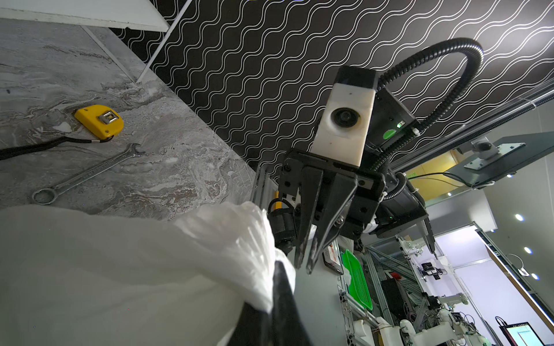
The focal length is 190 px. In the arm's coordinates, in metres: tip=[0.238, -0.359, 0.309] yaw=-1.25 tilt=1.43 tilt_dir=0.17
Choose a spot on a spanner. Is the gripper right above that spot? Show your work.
Spanner: pixel (50, 192)
Spot straight below the gripper: below the image
Gap right in the image ≈ -0.132 m
Gap up in the image ≈ 0.144 m
Image right, in the arm's axes = (cos(yaw), sin(yaw)) = (cos(-1.25), sin(-1.25)) = (0.315, -0.949)
Image up, in the arm's axes = (-sin(yaw), cos(yaw)) = (0.949, 0.315)
Move = gap right × image right + gap up × image up = -0.132 × (0.315, -0.949) + 0.144 × (0.949, 0.315) = (0.095, 0.171) m
Goal = tip + move = (0.238, -0.359) + (0.095, 0.171) = (0.333, -0.188) m
Distance to move = √(0.095² + 0.171²) = 0.196 m
Lined up (within 0.02 m)? 0.196 ≥ 0.02, so no
